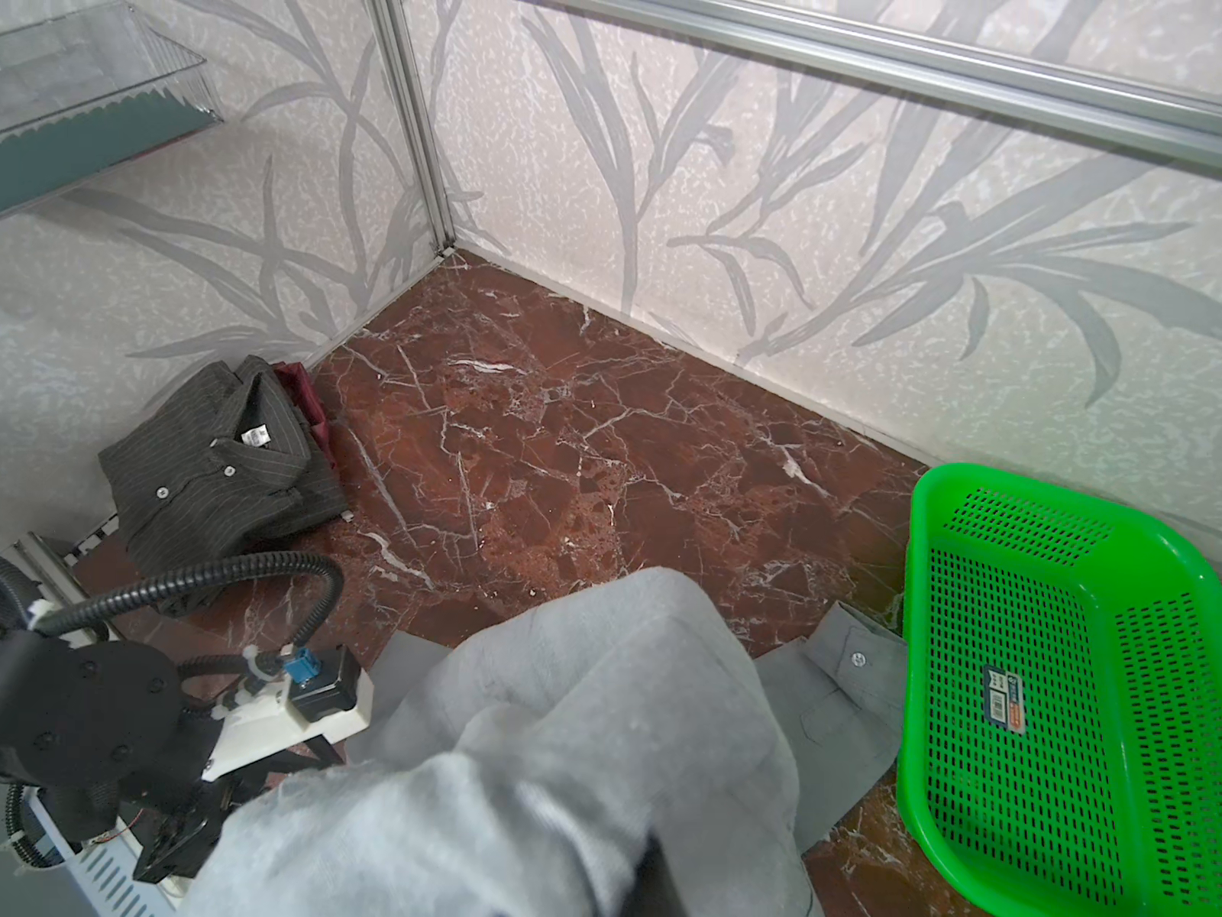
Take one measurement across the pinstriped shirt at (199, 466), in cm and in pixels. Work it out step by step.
True size: about 23.2 cm
Opposite edges: (113, 496), (307, 429)
Size in pixels = sqrt((307 - 113)^2 + (496 - 429)^2) = 205 px
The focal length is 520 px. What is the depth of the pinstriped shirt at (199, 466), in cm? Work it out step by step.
Depth = focal length * true size / size in pixels = 520 * 23.2 / 205 = 58.8 cm
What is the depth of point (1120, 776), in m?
0.482
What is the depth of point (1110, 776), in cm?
48.2
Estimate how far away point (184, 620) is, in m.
0.581
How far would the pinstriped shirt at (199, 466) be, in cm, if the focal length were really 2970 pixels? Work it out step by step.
Depth = focal length * true size / size in pixels = 2970 * 23.2 / 205 = 336.1 cm
